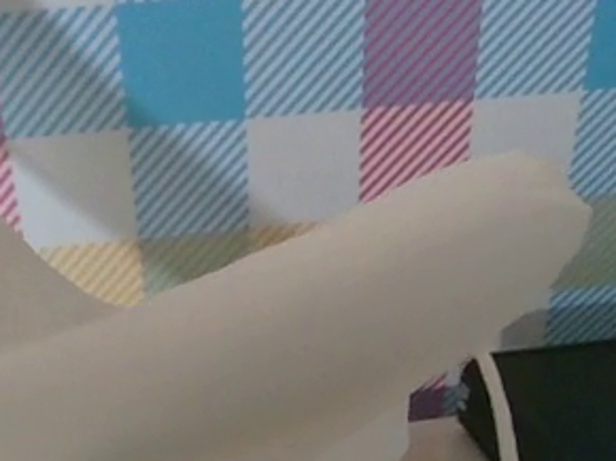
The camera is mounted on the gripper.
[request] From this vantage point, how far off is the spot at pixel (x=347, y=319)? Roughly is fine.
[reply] Around 7 cm.
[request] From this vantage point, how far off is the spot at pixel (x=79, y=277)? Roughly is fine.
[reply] Around 63 cm.
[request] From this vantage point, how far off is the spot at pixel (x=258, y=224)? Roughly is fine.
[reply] Around 65 cm.
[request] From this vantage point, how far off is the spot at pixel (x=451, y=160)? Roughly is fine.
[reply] Around 67 cm.
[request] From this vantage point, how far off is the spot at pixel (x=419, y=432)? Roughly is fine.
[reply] Around 68 cm.
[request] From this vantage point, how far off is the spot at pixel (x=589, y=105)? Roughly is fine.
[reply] Around 68 cm.
